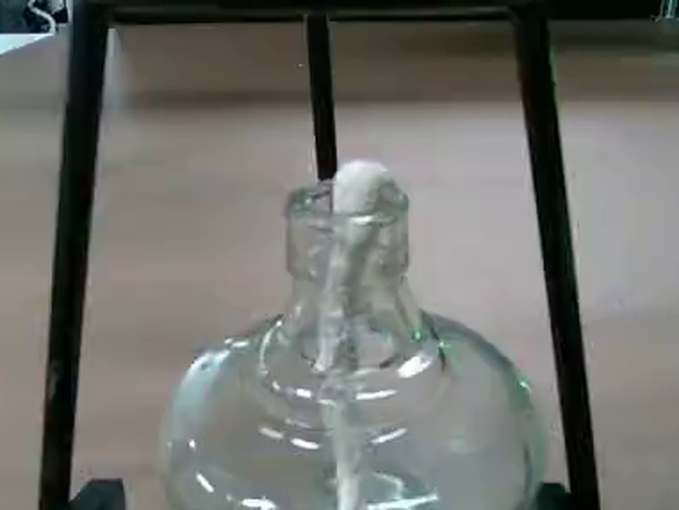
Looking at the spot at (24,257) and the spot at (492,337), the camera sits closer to the spot at (492,337).
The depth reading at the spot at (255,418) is 13 cm.
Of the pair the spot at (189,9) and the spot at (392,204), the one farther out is the spot at (392,204).
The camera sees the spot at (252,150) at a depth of 50 cm.
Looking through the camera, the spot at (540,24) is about 11 cm away.
